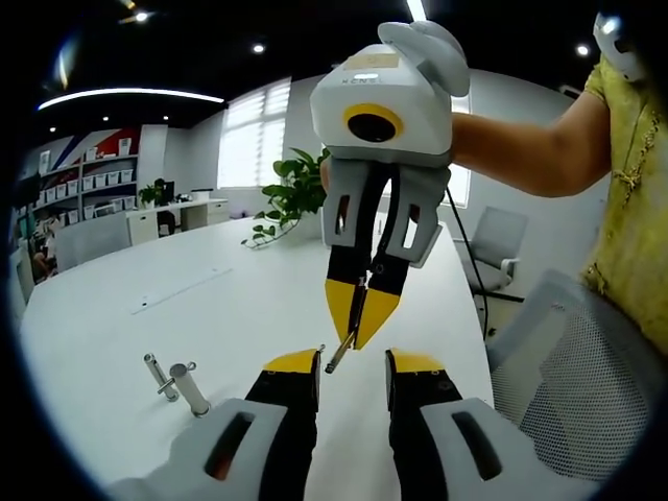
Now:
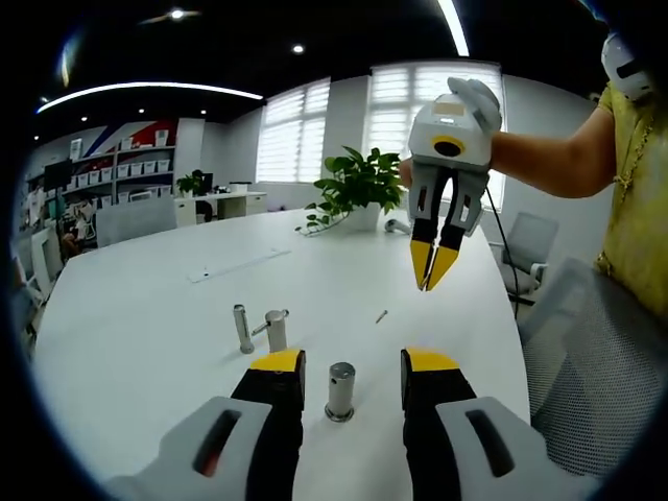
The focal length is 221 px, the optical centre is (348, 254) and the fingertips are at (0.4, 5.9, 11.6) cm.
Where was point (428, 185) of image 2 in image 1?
[352, 192]
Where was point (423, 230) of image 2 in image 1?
[343, 263]
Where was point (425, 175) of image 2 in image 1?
[347, 178]
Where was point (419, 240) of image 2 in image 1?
[336, 279]
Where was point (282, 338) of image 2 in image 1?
[193, 391]
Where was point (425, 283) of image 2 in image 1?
[351, 340]
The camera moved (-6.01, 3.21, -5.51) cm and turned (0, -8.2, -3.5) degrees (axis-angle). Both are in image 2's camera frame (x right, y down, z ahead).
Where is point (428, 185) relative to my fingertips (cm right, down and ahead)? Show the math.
In image 1: (352, 192)
Lens distortion: too large to triangulate
Depth ≈ 20.2 cm
Right of the camera ≈ 7.9 cm
Down from the camera ≈ -6.9 cm
From the fingertips = (right, down, depth) - fingertips = (7.9, -6.9, 20.2) - (0.4, 5.9, 11.6) = (7.5, -12.8, 8.6) cm
Between the fingers? no
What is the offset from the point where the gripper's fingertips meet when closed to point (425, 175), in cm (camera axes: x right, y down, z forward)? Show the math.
In image 1: (347, 178)
Lens distortion: too large to triangulate
Depth ≈ 20.3 cm
Right of the camera ≈ 7.7 cm
Down from the camera ≈ -8.0 cm
From the fingertips = (right, down, depth) - fingertips = (7.7, -8.0, 20.3) - (0.4, 5.9, 11.6) = (7.3, -13.9, 8.7) cm
Between the fingers? no
